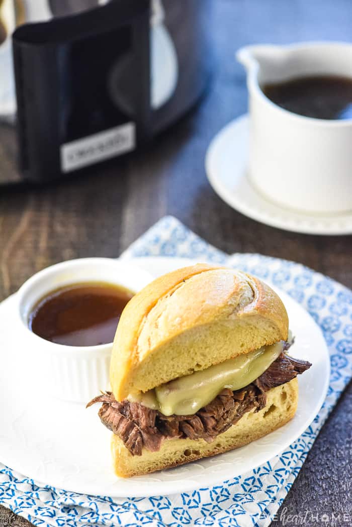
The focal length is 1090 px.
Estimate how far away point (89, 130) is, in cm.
77.2
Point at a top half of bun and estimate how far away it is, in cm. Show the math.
Position in the image: (192, 325)
Edge pixels: (112, 358), (275, 293)
Span in pixels = sqrt((275 - 112)^2 + (358 - 293)^2) = 175 px
Real span ≈ 8.8 cm
Distance = focal length * real span / span in pixels = 1090 * 8.8 / 175 = 54.8 cm
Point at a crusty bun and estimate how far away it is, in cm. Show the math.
Position in the image: (221, 443)
Edge pixels: (116, 471), (296, 405)
Span in pixels = sqrt((296 - 116)^2 + (471 - 405)^2) = 192 px
Real span ≈ 9.9 cm
Distance = focal length * real span / span in pixels = 1090 * 9.9 / 192 = 56.2 cm
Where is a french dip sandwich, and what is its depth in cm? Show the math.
Position in the image: (198, 370)
Edge pixels: (114, 468), (267, 286)
Span in pixels = sqrt((267 - 114)^2 + (468 - 286)^2) = 238 px
Real span ≈ 12.0 cm
Distance = focal length * real span / span in pixels = 1090 * 12.0 / 238 = 55.0 cm
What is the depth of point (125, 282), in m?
0.632
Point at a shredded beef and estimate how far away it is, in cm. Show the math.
Position in the image: (199, 422)
Edge pixels: (114, 432), (310, 365)
Span in pixels = sqrt((310 - 114)^2 + (432 - 365)^2) = 207 px
Real span ≈ 10.5 cm
Distance = focal length * real span / span in pixels = 1090 * 10.5 / 207 = 55.3 cm
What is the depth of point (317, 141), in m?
0.713
